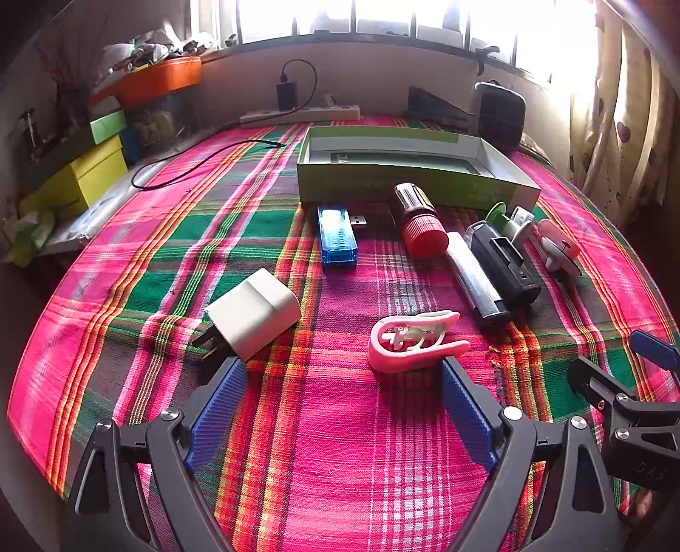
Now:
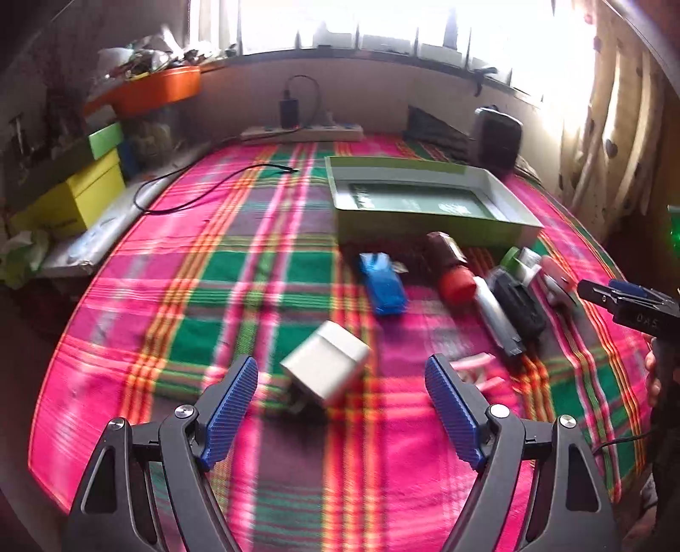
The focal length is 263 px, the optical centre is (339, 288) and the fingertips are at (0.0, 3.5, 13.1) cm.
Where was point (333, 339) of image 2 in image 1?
[258, 285]
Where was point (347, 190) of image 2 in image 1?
[328, 158]
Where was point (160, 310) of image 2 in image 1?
[129, 267]
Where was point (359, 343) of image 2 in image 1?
[284, 290]
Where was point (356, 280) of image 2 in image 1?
[312, 233]
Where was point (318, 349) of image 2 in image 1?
[242, 295]
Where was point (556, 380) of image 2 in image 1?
[551, 357]
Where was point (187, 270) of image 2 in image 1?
[160, 232]
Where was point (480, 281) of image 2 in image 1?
[455, 235]
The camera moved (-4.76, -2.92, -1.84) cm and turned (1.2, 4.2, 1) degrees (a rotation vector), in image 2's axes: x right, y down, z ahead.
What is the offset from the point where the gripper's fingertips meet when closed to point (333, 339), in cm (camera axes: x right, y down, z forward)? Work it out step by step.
In image 1: (258, 285)
Lens distortion: small
Without the rotation = (258, 285) rotated by (-1.2, -4.2, -1) degrees = (236, 292)
Parallax in x = 236 - 333 = -97 px
Pixels from centre = 236 - 339 = -103 px
Depth = (focal length × move right - pixels from centre × move ahead) / parallax = (263 × (-4.76) - (-103) × (-1.84)) / (-97) = (-1251.88 - 189.52) / (-97) = -1441.4 / (-97) = 14.9 cm
Right of the camera = (x - centre x) × depth / focal length = (333 - 339) × 14.9 / 263 = -0.3 cm
Down from the camera = (y - centre y) × depth / focal length = (339 - 288) × 14.9 / 263 = 2.9 cm
Offset = (right, down, depth) - fingertips = (-0.3, 2.9, 14.9) - (0.0, 3.5, 13.1) = (-0.3, -0.6, 1.8) cm
Is that point where the fingertips would close? no
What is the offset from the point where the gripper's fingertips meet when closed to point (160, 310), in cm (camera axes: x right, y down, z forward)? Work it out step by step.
In image 1: (129, 267)
Lens distortion: too large to triangulate
Depth ≈ 17.6 cm
Right of the camera ≈ -14.5 cm
Down from the camera ≈ 1.7 cm
Offset = (right, down, depth) - fingertips = (-14.5, 1.7, 17.6) - (0.0, 3.5, 13.1) = (-14.5, -1.8, 4.5) cm
Is that point where the fingertips would close? no
